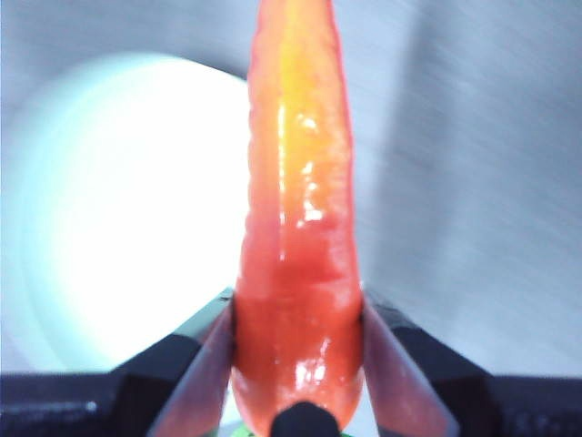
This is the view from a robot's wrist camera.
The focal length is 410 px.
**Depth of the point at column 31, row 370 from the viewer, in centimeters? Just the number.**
26.6

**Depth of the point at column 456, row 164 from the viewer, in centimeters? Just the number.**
22.2

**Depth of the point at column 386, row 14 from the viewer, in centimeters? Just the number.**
23.2

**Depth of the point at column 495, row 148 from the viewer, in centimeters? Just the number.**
21.9

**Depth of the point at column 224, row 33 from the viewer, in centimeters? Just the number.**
25.1

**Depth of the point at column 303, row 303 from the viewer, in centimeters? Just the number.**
10.6

